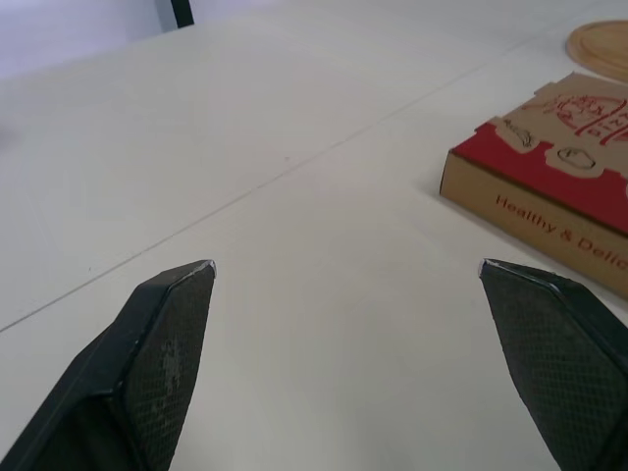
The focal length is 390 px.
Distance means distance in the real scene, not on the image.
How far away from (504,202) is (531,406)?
0.205 m

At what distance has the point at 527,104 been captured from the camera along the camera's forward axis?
0.310 meters

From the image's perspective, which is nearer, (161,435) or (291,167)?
(161,435)

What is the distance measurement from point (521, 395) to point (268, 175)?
267 millimetres

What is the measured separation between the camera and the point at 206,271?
9.2 cm

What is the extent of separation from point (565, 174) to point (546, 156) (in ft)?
0.068

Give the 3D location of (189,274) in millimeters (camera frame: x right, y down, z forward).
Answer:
(-27, 8, 82)

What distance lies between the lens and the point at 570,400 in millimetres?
66

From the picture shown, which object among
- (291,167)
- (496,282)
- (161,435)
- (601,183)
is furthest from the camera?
(291,167)

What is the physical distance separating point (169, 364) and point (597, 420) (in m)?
0.071

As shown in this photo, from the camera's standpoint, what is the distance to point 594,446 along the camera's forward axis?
2.39 inches

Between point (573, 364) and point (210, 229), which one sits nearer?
point (573, 364)

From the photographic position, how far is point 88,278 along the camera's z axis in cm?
24.8

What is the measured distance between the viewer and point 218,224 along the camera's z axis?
11.04 inches

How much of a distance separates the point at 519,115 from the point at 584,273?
13.3 centimetres

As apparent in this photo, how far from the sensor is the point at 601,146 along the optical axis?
264mm

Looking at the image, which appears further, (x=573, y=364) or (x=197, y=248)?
(x=197, y=248)

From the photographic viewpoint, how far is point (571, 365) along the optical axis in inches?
2.60

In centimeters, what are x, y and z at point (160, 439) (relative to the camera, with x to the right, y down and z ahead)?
(-2.6, 3.4, 6.5)

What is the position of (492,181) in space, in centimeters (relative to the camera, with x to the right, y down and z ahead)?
(11.8, -3.7, 25.8)

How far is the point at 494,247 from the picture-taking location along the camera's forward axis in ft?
0.843

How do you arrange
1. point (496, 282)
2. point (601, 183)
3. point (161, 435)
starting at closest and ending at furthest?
point (161, 435) < point (496, 282) < point (601, 183)

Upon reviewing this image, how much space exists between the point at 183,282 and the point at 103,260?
21.6 centimetres
